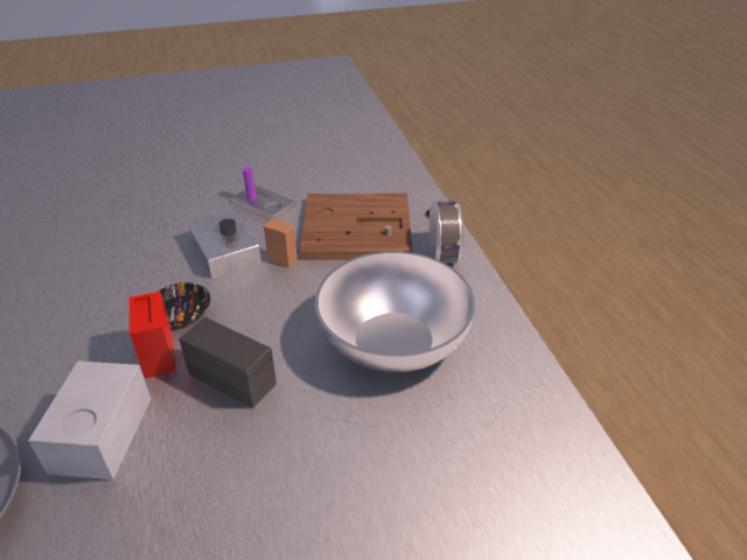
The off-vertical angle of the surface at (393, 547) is 90°.
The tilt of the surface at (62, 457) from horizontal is 90°.
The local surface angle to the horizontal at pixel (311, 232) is 0°.
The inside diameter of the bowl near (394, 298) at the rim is 174 mm.
